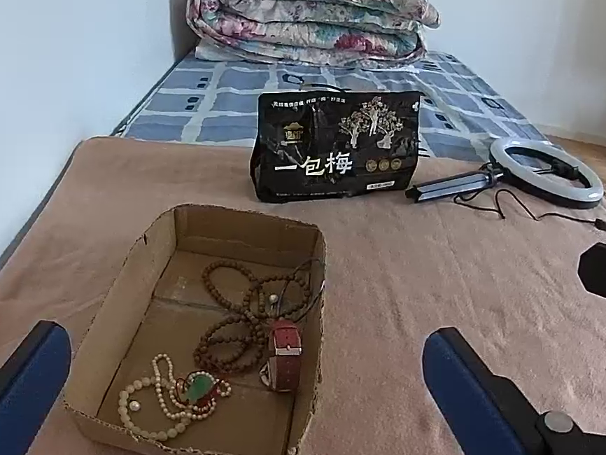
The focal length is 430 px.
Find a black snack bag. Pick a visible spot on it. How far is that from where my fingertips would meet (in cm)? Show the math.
Where the fingertips would meet: at (241, 318), depth ≈ 13.1 cm
Black snack bag: at (336, 157), depth ≈ 57.1 cm
Forward = object depth − fingertip depth = 57.1 − 13.1 = 44.0 cm
Right of the fingertips ≈ 12.6 cm
Down from the fingertips ≈ -10.0 cm
Total distance = √(forward² + right² + down²) = √(44.0² + 12.6² + (-10.0)²) = 46.8 cm
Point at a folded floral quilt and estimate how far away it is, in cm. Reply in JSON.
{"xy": [311, 10], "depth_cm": 113.4}
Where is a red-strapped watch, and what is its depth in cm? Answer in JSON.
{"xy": [287, 356], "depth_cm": 30.8}
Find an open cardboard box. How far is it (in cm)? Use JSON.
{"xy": [129, 283], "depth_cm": 38.3}
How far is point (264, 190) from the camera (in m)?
0.581
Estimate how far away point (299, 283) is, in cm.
42.0
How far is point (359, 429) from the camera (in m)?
0.308
